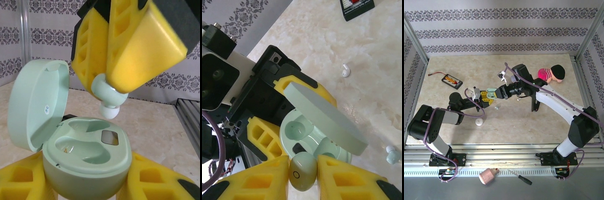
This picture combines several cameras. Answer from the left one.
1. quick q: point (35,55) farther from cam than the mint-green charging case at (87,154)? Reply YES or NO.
YES
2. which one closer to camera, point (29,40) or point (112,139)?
point (112,139)
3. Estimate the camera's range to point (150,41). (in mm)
approx. 75 millimeters
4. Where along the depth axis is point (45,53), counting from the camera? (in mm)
approx. 778 millimeters
